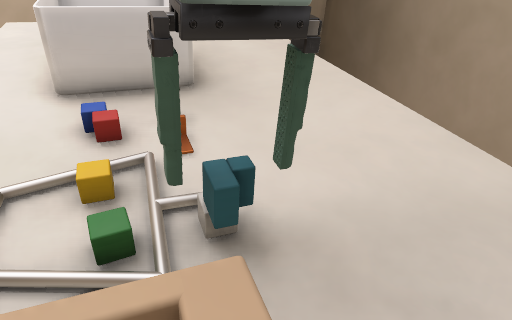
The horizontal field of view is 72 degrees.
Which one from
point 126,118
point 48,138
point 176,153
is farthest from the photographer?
point 126,118

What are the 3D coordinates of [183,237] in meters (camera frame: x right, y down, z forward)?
(-0.063, 0.068, 0.309)

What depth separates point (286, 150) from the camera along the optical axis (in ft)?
0.94

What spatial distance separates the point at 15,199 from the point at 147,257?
15.7cm

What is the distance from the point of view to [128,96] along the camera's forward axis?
1.853 feet

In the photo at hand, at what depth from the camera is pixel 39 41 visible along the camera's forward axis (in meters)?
0.80

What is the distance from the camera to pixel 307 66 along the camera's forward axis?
251 mm

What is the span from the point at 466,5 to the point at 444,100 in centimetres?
49.0

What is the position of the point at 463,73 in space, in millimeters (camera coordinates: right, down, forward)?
(1088, -454, 1857)

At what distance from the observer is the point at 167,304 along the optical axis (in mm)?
85

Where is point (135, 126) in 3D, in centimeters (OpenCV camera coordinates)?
(-16.3, -4.5, 48.0)

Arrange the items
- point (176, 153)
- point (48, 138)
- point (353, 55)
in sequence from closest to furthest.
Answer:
1. point (176, 153)
2. point (48, 138)
3. point (353, 55)

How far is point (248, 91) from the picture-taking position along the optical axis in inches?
24.09

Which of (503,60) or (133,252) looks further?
(503,60)

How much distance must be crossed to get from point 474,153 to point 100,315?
507 millimetres

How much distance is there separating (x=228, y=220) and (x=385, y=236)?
150 millimetres

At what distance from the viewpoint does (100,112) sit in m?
0.44

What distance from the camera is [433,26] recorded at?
1.99 metres

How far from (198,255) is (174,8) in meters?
0.19

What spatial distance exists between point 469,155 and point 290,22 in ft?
1.19

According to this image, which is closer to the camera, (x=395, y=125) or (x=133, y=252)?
(x=133, y=252)

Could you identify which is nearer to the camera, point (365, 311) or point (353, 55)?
point (365, 311)

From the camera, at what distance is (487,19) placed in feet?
5.57
